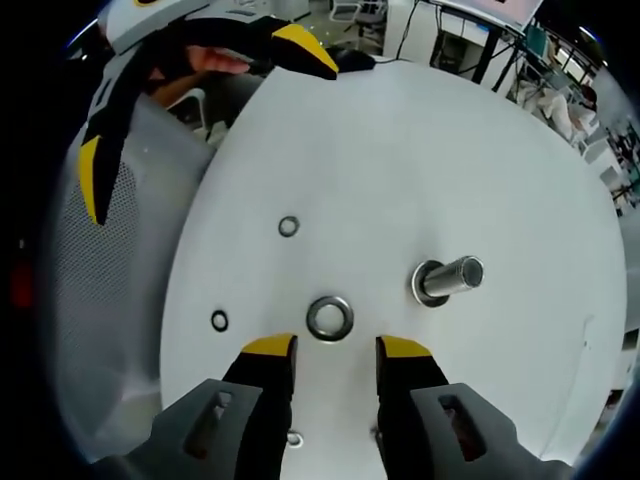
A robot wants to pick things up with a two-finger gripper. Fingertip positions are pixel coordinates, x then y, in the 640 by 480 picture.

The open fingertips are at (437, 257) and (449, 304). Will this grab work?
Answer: Yes

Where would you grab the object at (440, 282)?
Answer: [[409, 271], [477, 290]]

